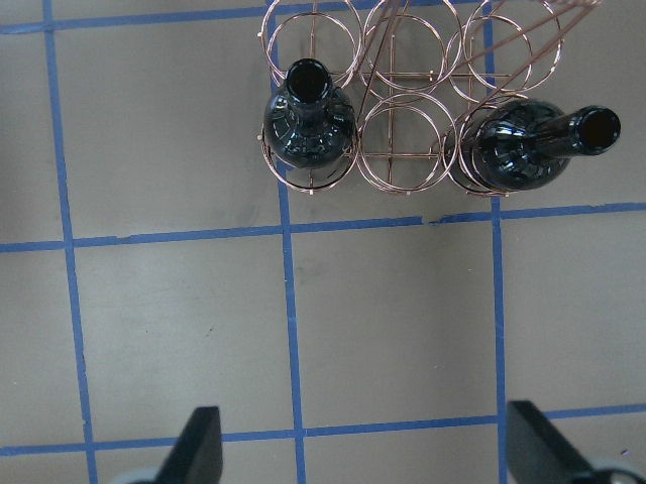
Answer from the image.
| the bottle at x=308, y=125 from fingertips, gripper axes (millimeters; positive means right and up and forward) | [-24, 124, 176] |
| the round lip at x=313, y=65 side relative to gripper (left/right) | left |
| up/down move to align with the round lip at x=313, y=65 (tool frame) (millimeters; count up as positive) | 149 |
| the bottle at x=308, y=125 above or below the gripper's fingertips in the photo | above |
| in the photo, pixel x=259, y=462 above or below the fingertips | below |
